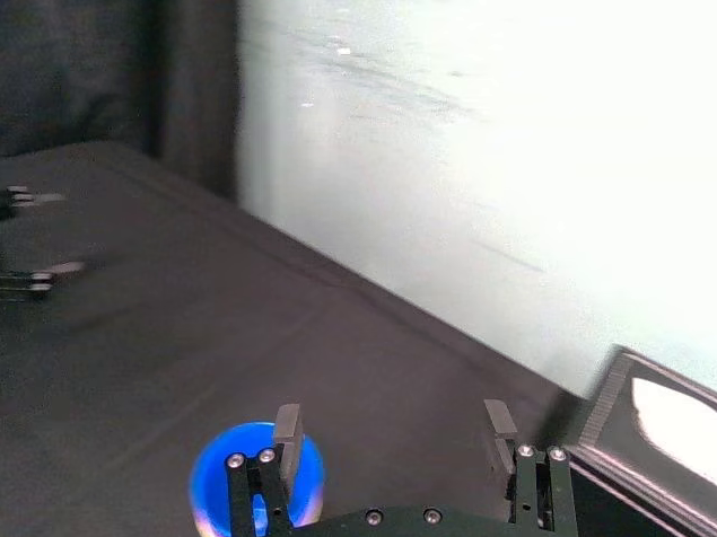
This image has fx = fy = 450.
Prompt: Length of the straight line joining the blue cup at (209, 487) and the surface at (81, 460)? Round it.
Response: 16 cm

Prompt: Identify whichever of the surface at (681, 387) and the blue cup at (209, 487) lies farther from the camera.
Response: the surface at (681, 387)

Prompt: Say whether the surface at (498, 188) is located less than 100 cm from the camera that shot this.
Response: yes

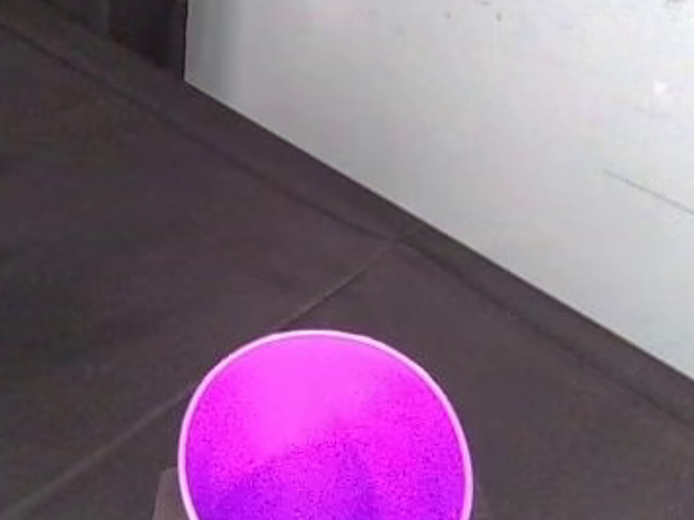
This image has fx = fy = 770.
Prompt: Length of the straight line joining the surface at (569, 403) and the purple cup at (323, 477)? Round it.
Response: 26 cm

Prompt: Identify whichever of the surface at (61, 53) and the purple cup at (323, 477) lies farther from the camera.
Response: the surface at (61, 53)

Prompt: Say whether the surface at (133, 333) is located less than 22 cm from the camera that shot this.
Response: no

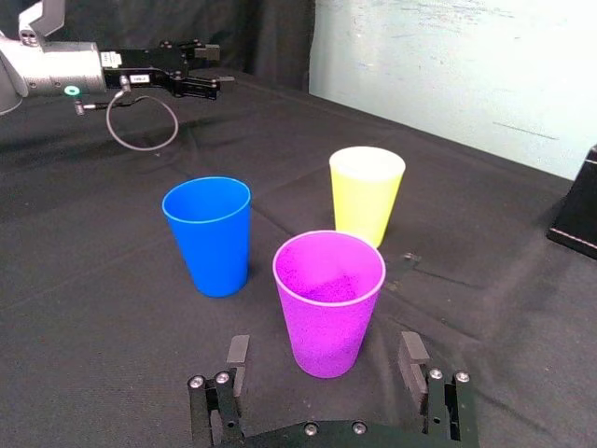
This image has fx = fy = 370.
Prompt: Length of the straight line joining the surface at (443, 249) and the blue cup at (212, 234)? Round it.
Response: 22 cm

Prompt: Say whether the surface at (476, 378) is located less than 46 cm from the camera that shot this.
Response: yes

